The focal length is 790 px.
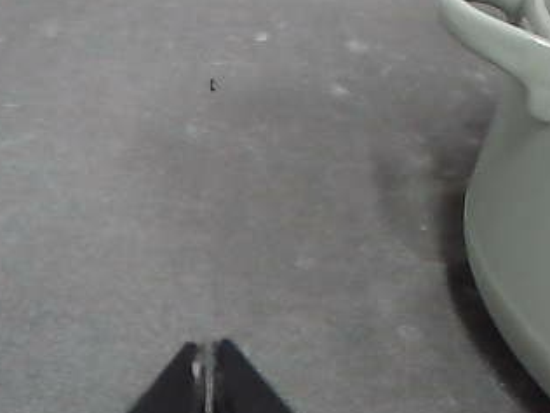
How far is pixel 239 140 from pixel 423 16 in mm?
258

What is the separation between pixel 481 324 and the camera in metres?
0.33

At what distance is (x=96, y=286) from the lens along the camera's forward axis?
31.3 cm

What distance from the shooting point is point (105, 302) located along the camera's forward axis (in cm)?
30.7

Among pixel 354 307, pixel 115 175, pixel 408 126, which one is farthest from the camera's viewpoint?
pixel 408 126

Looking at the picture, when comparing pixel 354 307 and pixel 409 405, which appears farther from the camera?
pixel 354 307

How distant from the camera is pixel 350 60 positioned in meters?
0.53

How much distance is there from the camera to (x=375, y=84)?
1.643 ft

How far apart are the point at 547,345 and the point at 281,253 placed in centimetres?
12.2

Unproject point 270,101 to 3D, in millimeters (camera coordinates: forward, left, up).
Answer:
(465, 3, 62)

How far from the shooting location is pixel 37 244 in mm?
330

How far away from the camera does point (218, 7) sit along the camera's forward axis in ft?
1.91

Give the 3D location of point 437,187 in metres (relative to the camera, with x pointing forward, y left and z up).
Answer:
(0.408, -0.082, 0.010)

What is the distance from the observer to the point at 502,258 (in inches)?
11.03

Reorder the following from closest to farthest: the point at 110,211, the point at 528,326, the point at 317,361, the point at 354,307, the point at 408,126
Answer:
the point at 528,326
the point at 317,361
the point at 354,307
the point at 110,211
the point at 408,126

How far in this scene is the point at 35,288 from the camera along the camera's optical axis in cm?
30.7

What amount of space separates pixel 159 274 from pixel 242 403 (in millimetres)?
222

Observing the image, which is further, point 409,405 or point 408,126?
point 408,126

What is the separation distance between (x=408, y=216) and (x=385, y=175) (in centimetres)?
3.6

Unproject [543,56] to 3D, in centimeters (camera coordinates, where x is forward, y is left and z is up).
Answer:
(24.4, -8.1, 4.5)

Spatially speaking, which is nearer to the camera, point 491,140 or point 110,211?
point 491,140

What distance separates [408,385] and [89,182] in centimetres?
17.5

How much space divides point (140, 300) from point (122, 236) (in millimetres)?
43
